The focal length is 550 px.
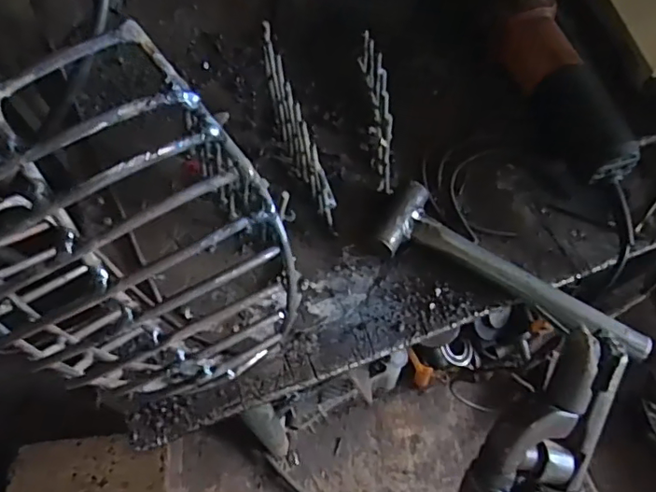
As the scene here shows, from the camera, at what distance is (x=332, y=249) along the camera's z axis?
488 millimetres

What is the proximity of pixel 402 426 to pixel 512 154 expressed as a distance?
89.8 cm

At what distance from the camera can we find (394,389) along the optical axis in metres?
1.30

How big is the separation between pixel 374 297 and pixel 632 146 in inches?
10.09

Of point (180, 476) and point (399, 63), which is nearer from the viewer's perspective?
point (399, 63)

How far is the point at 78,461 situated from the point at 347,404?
1.855 ft

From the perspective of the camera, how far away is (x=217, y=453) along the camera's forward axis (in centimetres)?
124.0

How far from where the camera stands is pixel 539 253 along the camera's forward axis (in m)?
0.49

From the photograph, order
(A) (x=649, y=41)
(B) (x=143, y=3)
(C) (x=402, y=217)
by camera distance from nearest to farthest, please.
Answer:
(C) (x=402, y=217)
(A) (x=649, y=41)
(B) (x=143, y=3)

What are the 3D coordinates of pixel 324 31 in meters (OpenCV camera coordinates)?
(-0.004, -0.238, 0.601)

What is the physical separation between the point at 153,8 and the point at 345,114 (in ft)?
0.82

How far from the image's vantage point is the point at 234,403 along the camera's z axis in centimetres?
42.6

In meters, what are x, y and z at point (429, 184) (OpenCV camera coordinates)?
(0.098, -0.059, 0.517)

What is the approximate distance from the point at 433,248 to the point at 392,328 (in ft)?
0.26

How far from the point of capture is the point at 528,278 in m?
0.45

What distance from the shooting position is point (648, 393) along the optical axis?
4.051 ft

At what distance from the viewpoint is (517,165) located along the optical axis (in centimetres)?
52.4

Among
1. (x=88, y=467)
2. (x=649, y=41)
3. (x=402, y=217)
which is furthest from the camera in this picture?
(x=88, y=467)

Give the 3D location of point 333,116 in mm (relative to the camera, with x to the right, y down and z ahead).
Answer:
(6, -131, 549)

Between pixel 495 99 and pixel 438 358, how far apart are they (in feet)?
2.66

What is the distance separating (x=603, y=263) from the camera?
19.00 inches

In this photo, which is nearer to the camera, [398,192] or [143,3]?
[398,192]

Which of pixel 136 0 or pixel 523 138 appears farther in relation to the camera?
pixel 136 0
